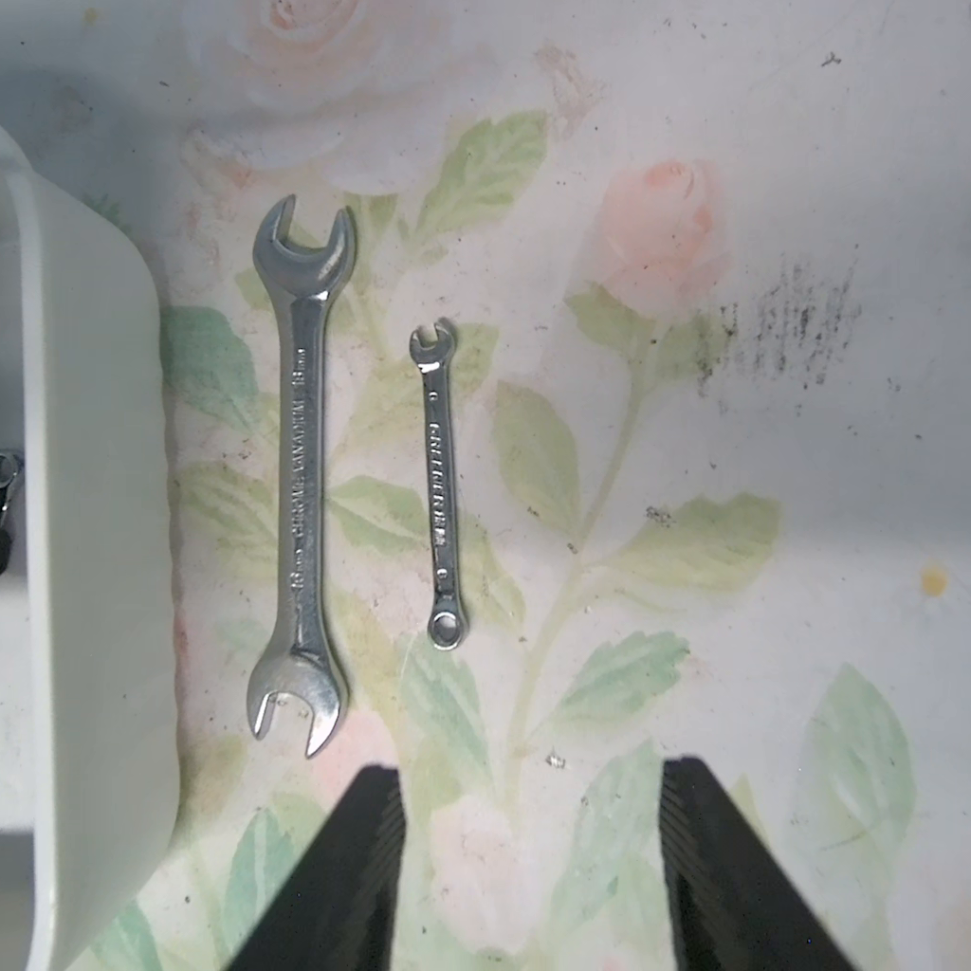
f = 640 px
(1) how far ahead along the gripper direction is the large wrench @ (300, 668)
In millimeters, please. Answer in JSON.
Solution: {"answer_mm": 89}
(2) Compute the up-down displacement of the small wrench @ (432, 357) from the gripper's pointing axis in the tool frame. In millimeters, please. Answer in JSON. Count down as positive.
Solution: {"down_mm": -9}
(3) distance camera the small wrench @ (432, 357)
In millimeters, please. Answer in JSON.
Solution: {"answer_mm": 215}
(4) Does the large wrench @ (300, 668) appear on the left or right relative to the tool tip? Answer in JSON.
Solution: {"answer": "left"}
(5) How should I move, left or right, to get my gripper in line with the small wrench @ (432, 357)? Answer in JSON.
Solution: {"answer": "left"}
